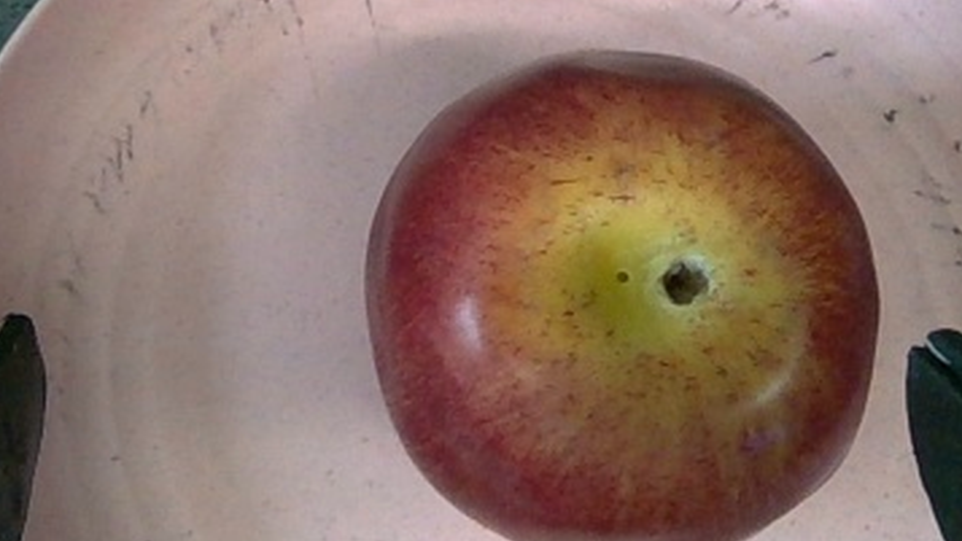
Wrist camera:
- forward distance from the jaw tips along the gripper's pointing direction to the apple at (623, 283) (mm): 35
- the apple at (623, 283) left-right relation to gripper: right
